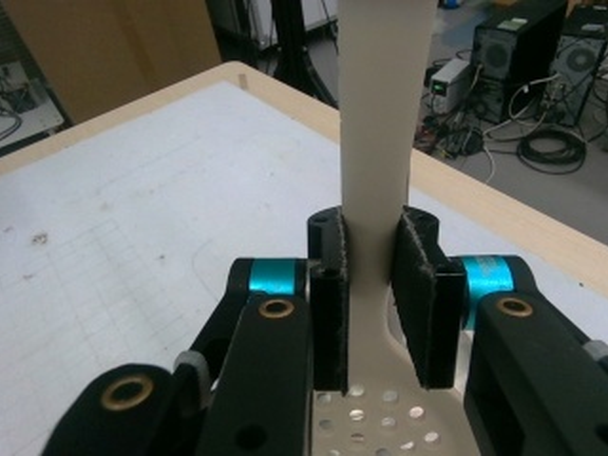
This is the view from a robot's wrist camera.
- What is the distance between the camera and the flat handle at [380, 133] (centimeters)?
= 8.8
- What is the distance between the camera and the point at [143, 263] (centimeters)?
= 41.8
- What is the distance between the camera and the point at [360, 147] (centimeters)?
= 9.1
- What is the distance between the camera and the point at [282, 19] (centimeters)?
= 137.3
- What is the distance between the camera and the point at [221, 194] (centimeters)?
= 47.7
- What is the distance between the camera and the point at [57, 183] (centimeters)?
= 54.1
